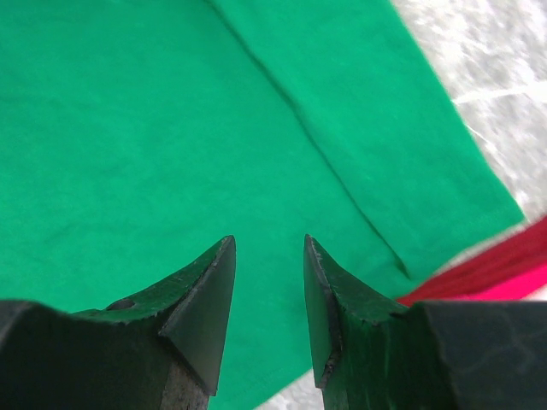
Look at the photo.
Prompt: how far from the green cloth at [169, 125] are the gripper tips right now
[metres]
Response: 0.131 metres.

